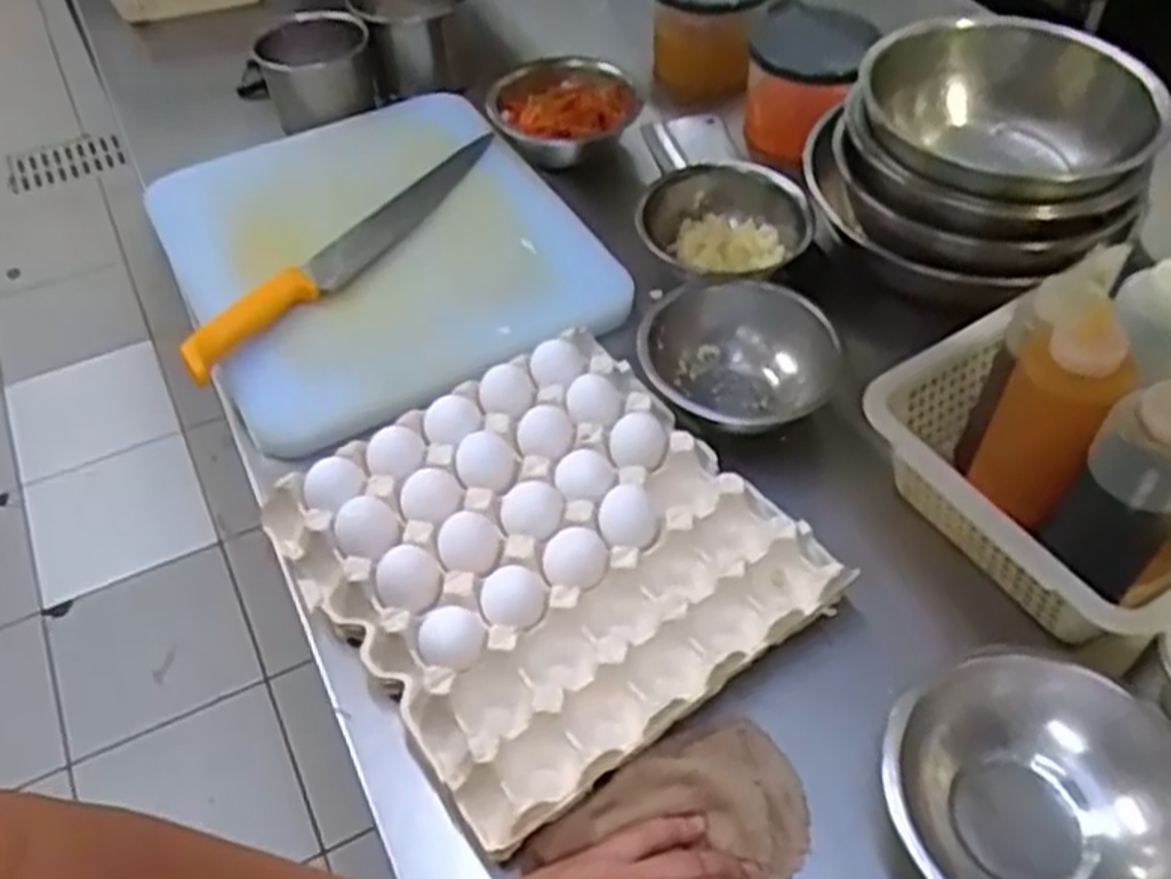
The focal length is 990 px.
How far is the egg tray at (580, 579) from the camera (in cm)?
67.4
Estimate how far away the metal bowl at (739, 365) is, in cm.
79.9
